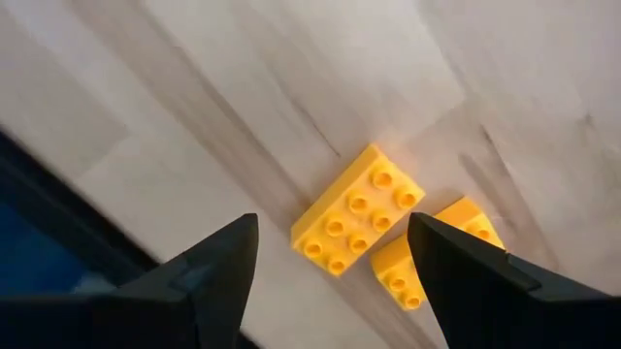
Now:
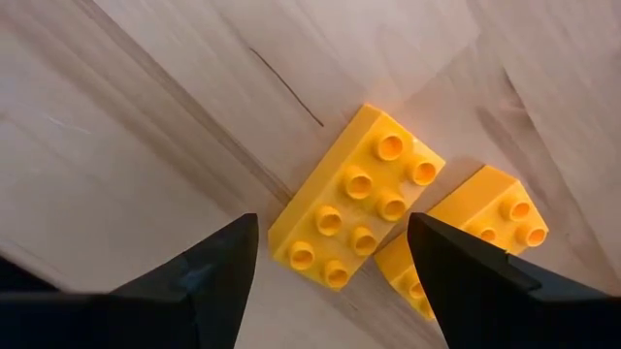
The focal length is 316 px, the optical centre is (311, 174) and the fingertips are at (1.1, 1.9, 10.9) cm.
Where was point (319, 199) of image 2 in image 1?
[330, 209]
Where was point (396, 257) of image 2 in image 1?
[384, 256]
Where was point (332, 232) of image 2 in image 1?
[336, 234]
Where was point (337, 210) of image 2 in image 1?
[341, 219]
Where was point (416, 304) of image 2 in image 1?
[395, 295]
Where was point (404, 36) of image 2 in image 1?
[405, 97]
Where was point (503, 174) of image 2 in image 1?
[473, 206]
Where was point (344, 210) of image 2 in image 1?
[347, 220]
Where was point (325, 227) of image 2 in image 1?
[331, 230]
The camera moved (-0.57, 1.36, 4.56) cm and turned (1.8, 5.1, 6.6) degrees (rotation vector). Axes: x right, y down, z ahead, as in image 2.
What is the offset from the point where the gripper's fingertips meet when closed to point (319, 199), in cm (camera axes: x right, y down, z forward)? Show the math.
Same point in image 1: (330, 209)
Lens distortion: small
Without the rotation = (330, 209) rotated by (-1.8, -5.1, -6.6) degrees = (306, 218)
Parallax in y = 218 - 199 = 19 px
Pixels from centre = 218 - 174 = 44 px
Depth = (focal length · move down - pixels from centre · move ahead) / parallax = (316 · 1.36 - 44 · 4.56) / 19 = (429.76 - 200.64) / 19 = 229.12 / 19 = 12.1 cm
Right of the camera = (x - centre x) · depth / focal length = (319 - 311) · 12.1 / 316 = 0.3 cm
Down from the camera = (y - centre y) · depth / focal length = (199 - 174) · 12.1 / 316 = 1.0 cm
Offset = (right, down, depth) - fingertips = (0.3, 1.0, 12.1) - (1.1, 1.9, 10.9) = (-0.8, -0.9, 1.2) cm
Between the fingers? maybe
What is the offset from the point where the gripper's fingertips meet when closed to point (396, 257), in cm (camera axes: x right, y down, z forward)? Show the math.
Same point in image 1: (384, 256)
Lens distortion: small
Without the rotation = (384, 256) rotated by (-1.8, -5.1, -6.6) degrees = (365, 258)
Parallax in x = 365 - 396 = -31 px
Pixels from centre = 365 - 311 = 54 px
Depth = (focal length · move right - pixels from centre · move ahead) / parallax = (316 · (-0.57) - 54 · 4.56) / (-31) = (-180.12 - 246.24) / (-31) = -426.36 / (-31) = 13.8 cm
Right of the camera = (x - centre x) · depth / focal length = (396 - 311) · 13.8 / 316 = 3.7 cm
Down from the camera = (y - centre y) · depth / focal length = (257 - 174) · 13.8 / 316 = 3.6 cm
Offset = (right, down, depth) - fingertips = (3.7, 3.6, 13.8) - (1.1, 1.9, 10.9) = (2.6, 1.7, 2.9) cm
Between the fingers? no
